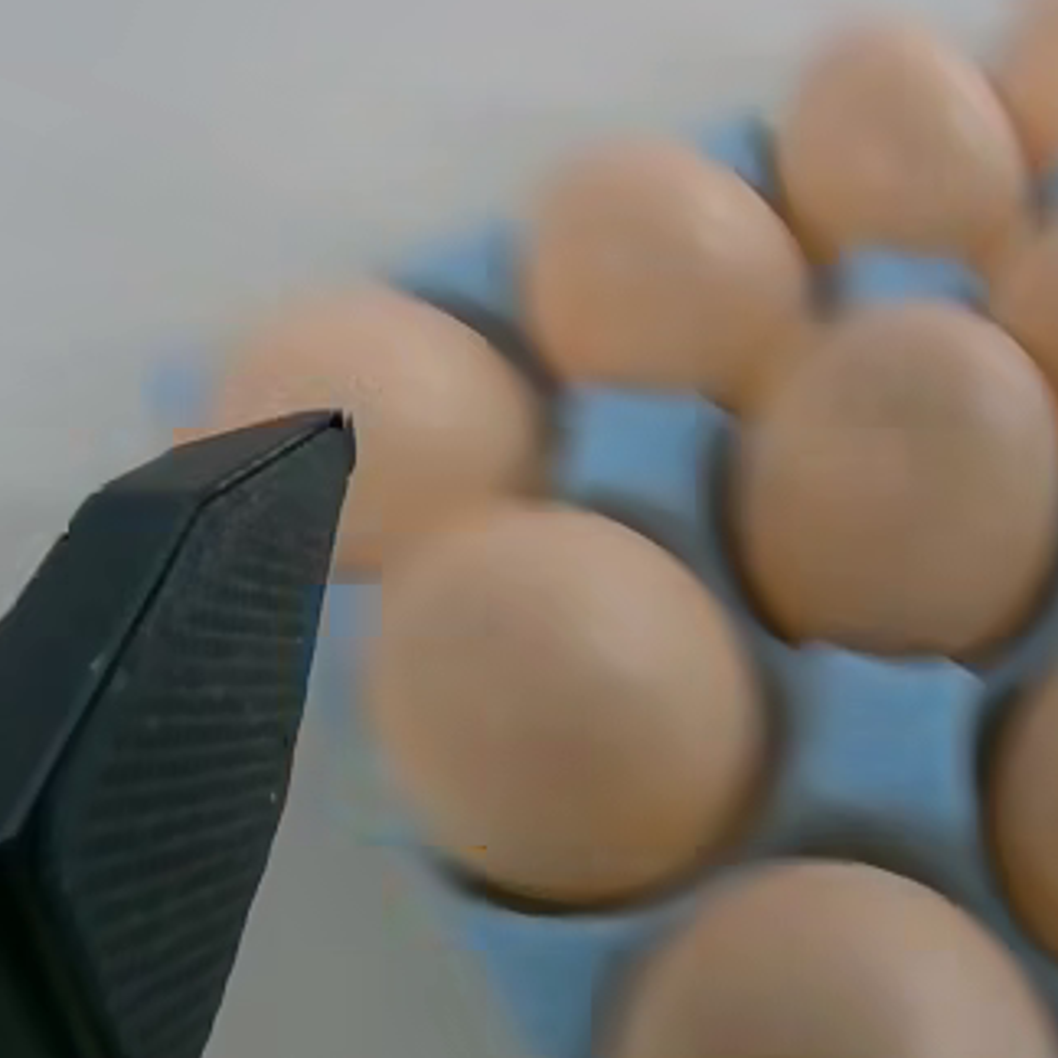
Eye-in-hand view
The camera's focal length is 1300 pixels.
### Could you tell me the width of the corner eggs seen at (556, 697)? Roughly is fine. Answer in a sentence.
The estimated width of the corner eggs seen at (556, 697) is 4 centimetres.

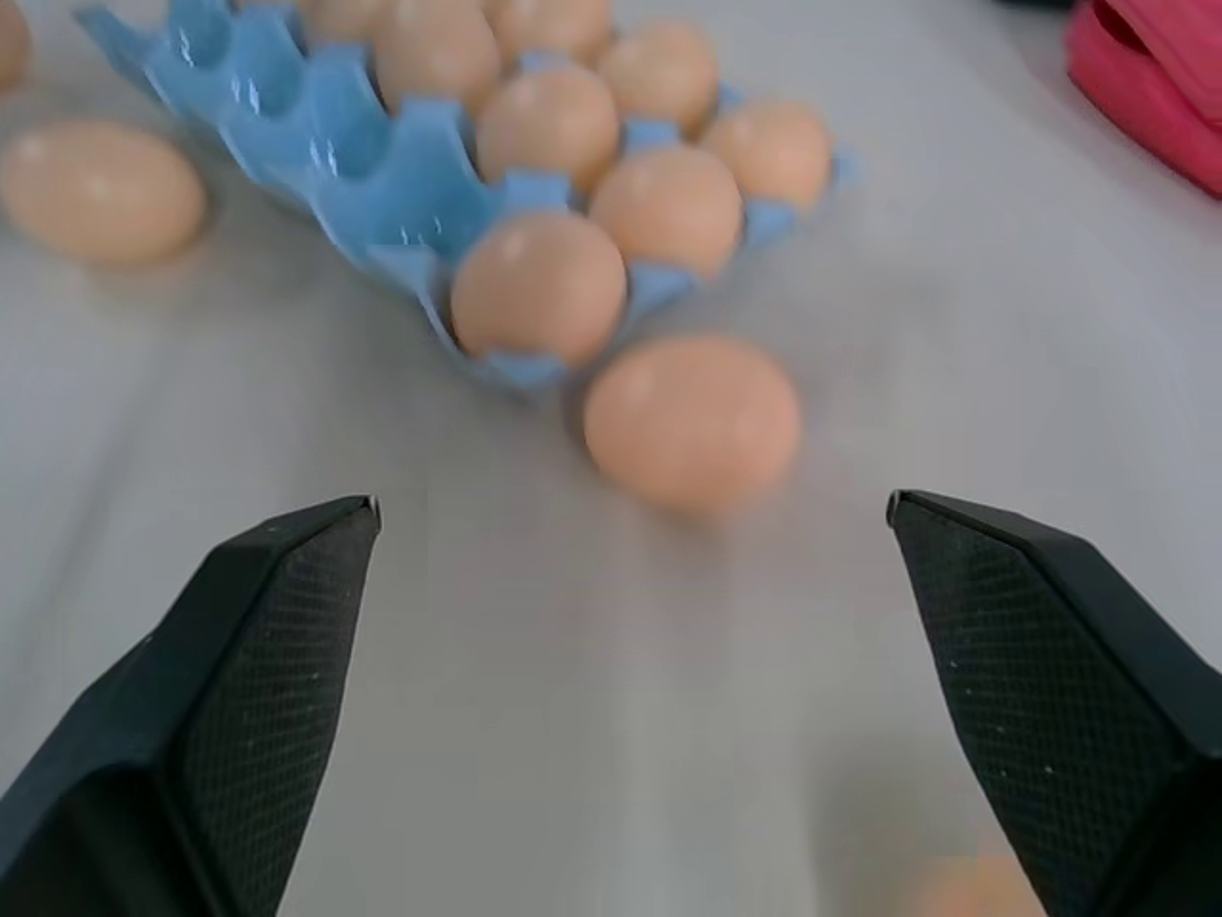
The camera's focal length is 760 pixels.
### Could you tell me the width of the egg seen at (692, 419)? Roughly is fine. Answer in a sentence.
The estimated width of the egg seen at (692, 419) is 5 centimetres.

